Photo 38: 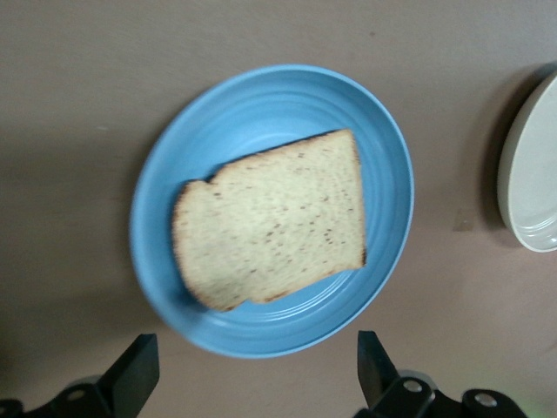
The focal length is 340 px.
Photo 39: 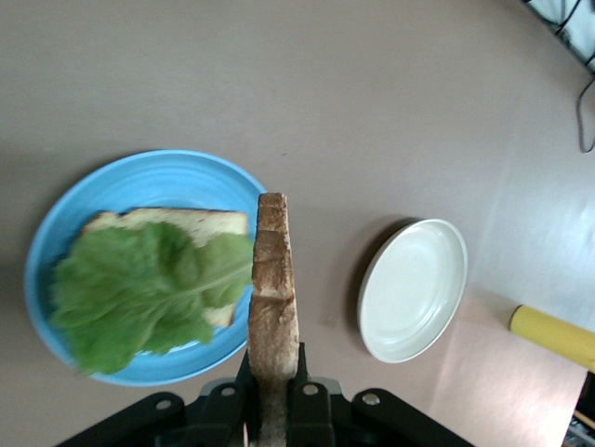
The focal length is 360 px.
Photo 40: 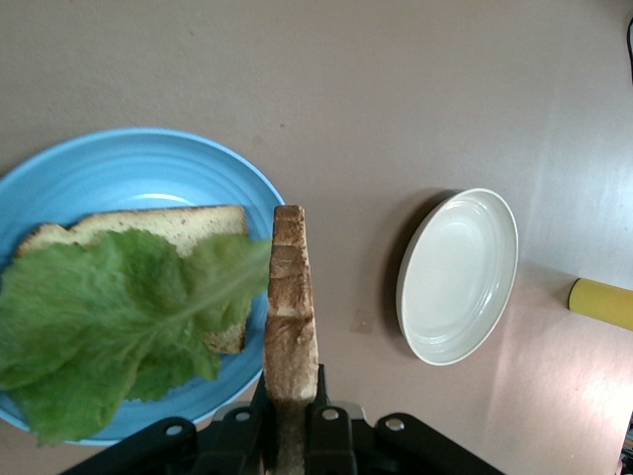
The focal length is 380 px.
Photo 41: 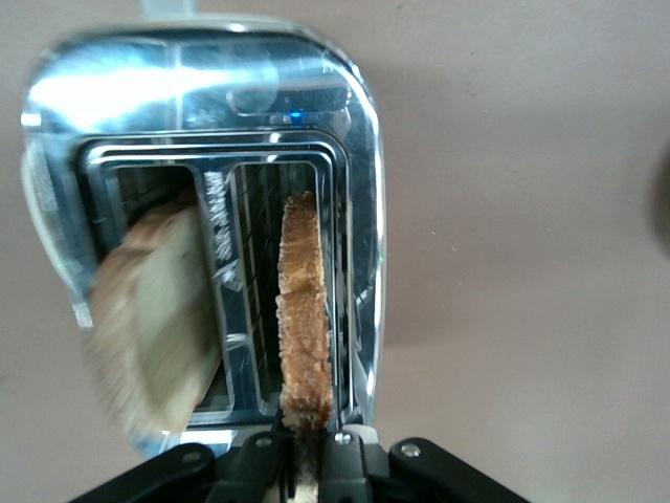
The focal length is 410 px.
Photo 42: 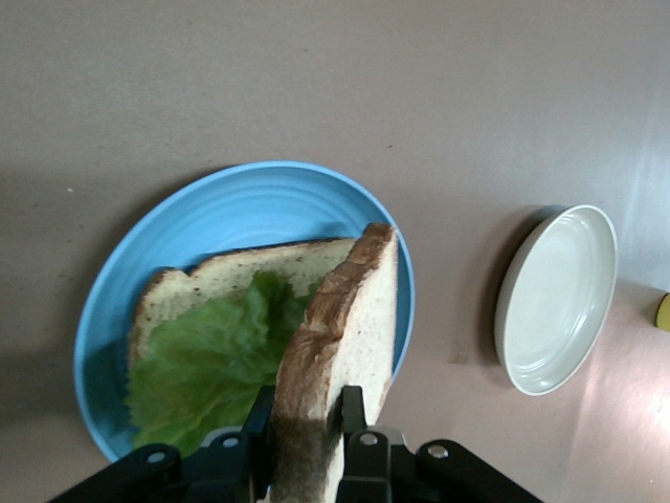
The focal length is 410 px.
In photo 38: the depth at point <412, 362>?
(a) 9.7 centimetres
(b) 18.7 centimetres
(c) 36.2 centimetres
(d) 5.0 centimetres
(c) 36.2 centimetres

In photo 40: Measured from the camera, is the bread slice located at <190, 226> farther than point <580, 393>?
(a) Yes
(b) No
(b) No

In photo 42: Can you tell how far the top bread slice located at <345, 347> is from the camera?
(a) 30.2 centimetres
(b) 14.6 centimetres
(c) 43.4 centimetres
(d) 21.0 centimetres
(b) 14.6 centimetres

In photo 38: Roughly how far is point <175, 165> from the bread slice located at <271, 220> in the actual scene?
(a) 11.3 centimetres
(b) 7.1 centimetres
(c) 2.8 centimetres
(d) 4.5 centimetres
(b) 7.1 centimetres

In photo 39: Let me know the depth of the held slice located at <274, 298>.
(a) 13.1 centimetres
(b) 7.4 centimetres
(a) 13.1 centimetres

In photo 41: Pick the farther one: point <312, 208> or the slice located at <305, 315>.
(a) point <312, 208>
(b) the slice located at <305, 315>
(a) point <312, 208>

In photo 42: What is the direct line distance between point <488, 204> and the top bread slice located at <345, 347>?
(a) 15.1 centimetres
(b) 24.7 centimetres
(b) 24.7 centimetres

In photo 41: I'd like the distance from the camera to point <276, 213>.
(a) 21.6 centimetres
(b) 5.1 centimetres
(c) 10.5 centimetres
(a) 21.6 centimetres

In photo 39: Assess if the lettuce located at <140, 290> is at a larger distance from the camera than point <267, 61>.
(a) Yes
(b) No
(b) No

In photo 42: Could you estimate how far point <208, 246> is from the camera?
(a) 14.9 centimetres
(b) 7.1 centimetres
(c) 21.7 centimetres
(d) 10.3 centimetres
(c) 21.7 centimetres

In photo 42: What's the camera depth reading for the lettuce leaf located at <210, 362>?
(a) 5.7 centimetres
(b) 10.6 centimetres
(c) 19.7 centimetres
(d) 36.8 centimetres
(c) 19.7 centimetres

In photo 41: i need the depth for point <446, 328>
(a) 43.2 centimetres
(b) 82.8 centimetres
(a) 43.2 centimetres

